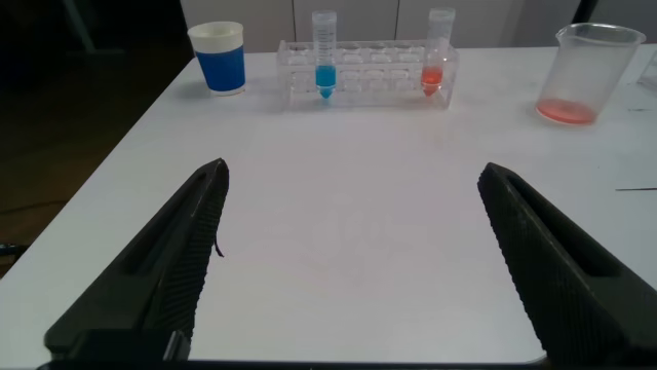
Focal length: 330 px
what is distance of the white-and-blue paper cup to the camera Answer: 47 cm
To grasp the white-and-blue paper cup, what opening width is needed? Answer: 6 cm
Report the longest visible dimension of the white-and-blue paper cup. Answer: 11 cm
